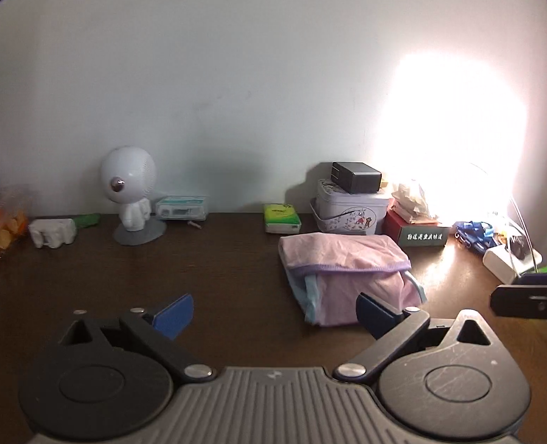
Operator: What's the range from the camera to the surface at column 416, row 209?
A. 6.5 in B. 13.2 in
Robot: B. 13.2 in
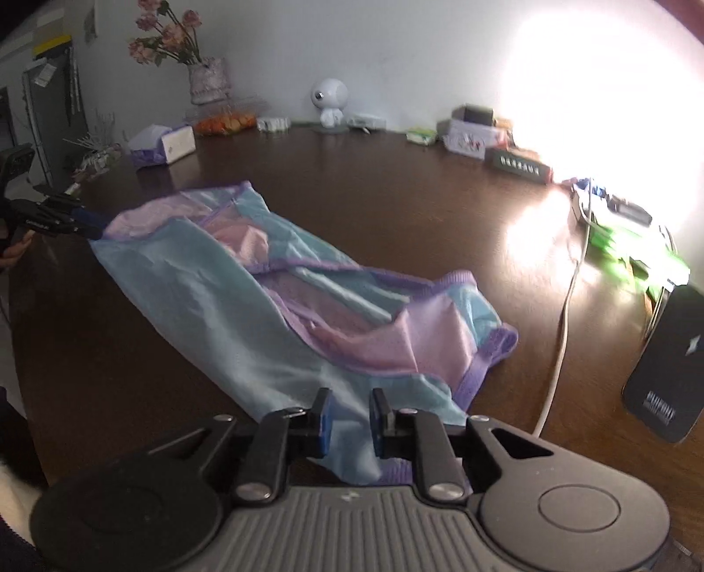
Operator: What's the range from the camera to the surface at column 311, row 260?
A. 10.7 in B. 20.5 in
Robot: A. 10.7 in
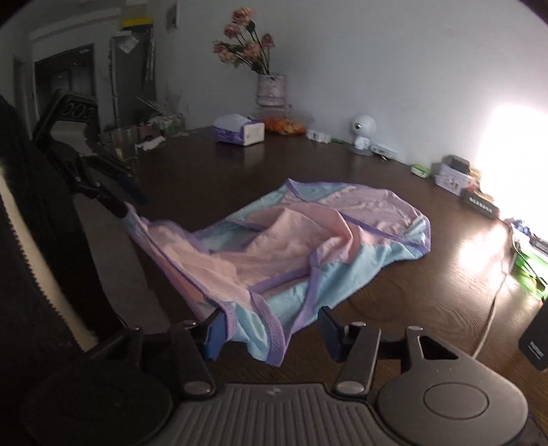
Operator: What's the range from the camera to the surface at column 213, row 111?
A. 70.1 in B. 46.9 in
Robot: A. 70.1 in
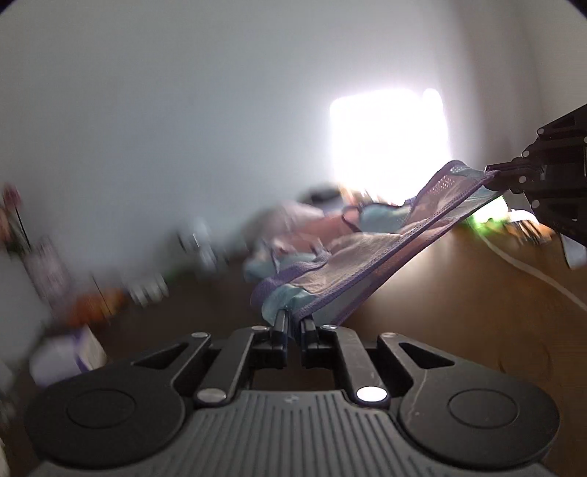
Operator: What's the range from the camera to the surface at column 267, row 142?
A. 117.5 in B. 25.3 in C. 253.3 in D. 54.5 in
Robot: B. 25.3 in
